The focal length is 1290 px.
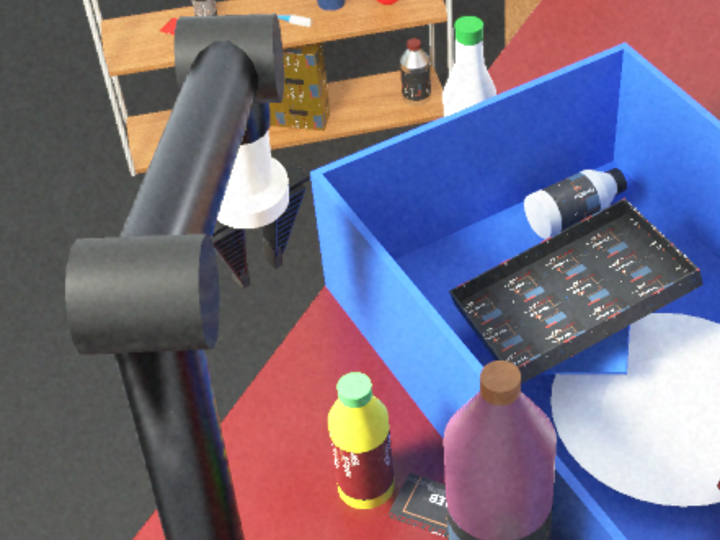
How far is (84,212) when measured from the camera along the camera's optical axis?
9.349ft

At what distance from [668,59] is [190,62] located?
2.867 feet

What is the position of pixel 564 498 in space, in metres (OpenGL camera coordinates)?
(0.169, -0.190, -1.056)

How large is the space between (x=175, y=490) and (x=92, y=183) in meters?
2.136

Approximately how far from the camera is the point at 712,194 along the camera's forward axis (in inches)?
54.51

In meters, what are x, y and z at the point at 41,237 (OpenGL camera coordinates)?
(-0.671, 0.069, -2.805)

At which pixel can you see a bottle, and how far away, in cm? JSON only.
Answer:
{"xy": [497, 486], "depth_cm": 96.5}

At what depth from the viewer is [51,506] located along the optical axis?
232.4cm

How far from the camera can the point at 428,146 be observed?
137.1 cm

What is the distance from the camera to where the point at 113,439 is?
95.11 inches

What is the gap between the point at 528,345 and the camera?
1281 millimetres

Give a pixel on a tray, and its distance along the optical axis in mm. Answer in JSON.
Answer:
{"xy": [575, 289], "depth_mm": 1318}

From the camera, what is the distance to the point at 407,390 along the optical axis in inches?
52.31

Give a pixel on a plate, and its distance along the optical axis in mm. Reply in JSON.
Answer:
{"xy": [673, 410], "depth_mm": 1278}

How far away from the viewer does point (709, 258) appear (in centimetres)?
142.5
